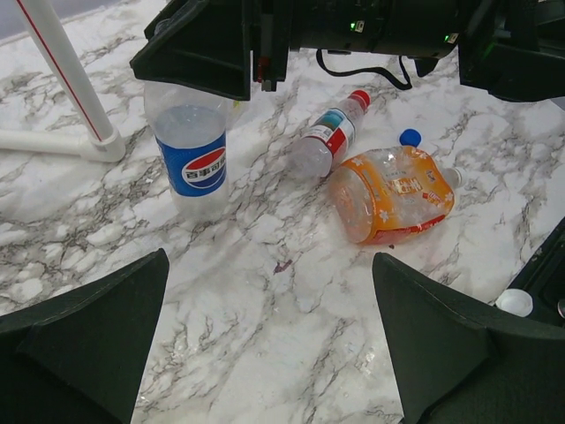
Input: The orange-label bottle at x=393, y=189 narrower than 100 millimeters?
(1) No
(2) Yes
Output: 1
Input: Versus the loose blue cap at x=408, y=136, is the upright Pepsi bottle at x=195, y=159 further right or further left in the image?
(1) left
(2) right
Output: 1
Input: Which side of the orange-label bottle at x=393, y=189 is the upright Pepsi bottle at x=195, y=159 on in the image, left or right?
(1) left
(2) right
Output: 1
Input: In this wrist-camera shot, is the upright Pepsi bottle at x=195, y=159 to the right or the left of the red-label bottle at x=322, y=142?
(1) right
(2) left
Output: 2
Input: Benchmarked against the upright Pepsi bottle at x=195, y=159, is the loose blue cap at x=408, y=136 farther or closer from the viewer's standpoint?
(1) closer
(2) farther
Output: 2
